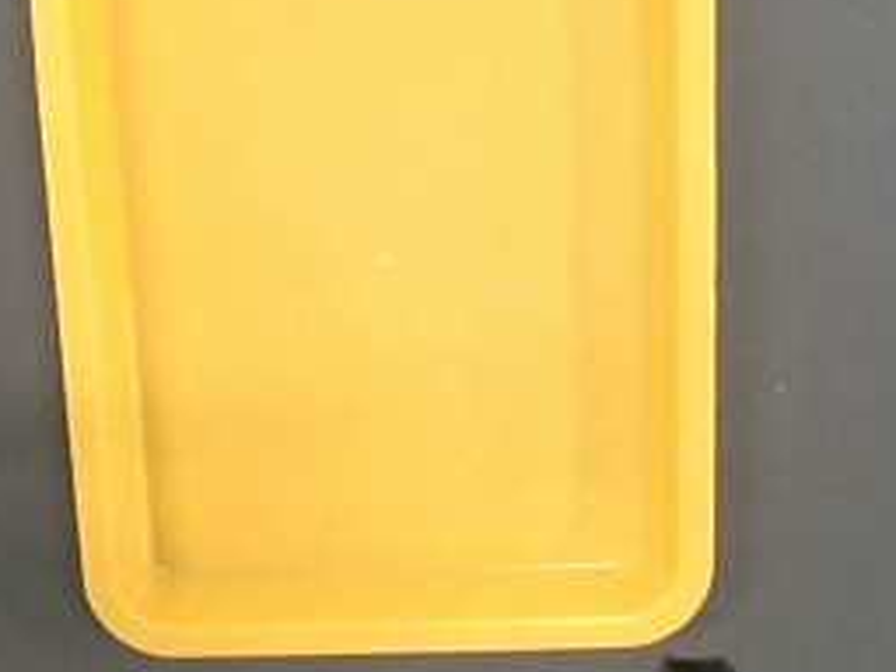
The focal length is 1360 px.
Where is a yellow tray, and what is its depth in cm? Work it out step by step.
Position in the image: (379, 92)
Opposite edges: (53, 256), (710, 235)
Span in pixels = sqrt((710 - 53)^2 + (256 - 235)^2) = 657 px
Real span ≈ 26.5 cm
Depth = focal length * real span / span in pixels = 1360 * 26.5 / 657 = 54.9 cm
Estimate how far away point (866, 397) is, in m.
0.576
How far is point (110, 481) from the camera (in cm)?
57.5
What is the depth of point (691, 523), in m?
0.562
